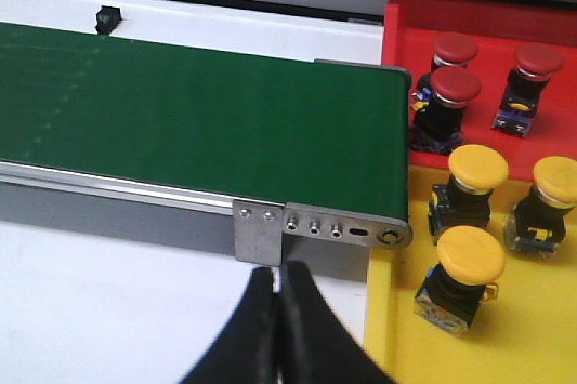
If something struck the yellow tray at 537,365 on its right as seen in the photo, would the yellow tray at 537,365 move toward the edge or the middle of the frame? the middle
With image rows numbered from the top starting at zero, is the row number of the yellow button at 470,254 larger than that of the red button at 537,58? yes
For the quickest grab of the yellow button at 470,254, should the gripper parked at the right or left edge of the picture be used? right
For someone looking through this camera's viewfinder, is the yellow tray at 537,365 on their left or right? right
